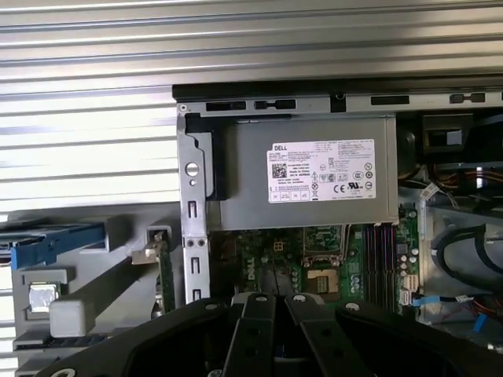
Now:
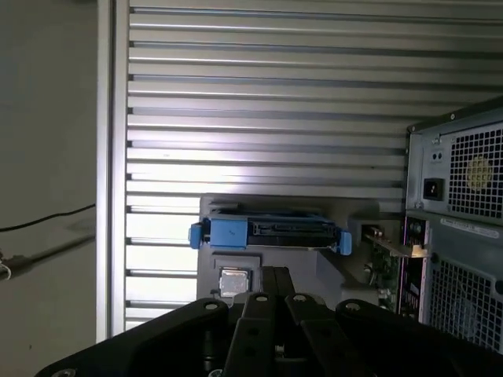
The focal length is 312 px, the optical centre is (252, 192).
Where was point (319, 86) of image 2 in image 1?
[114, 96]
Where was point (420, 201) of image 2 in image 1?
hidden
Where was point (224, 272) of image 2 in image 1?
[32, 287]
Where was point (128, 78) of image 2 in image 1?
out of view
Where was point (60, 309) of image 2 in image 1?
hidden
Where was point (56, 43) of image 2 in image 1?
out of view
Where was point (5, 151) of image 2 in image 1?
out of view
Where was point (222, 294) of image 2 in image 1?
[33, 310]
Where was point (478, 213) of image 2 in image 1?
hidden
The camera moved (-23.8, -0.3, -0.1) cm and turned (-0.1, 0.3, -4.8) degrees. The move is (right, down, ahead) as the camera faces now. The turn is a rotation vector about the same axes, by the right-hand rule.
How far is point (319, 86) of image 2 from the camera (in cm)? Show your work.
Same point in image 1: (114, 96)
Lens distortion: small
Without the rotation = (114, 96) rotated by (0.1, -0.3, 4.8) degrees = (121, 84)
Parallax in x = 121 − 319 = -198 px
Pixels from centre = 121 − 252 = -131 px
Depth = (focal length × move right − pixels from centre × move ahead) ÷ parallax = (312 × (-23.8) − (-131) × (-0.1)) ÷ (-198) = (-7425.6 − 13.1) ÷ (-198) = -7438.7 ÷ (-198) = 37.6 cm
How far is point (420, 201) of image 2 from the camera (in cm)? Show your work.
Same point in image 1: hidden, so can't triangulate
Depth ≈ 35.9 cm
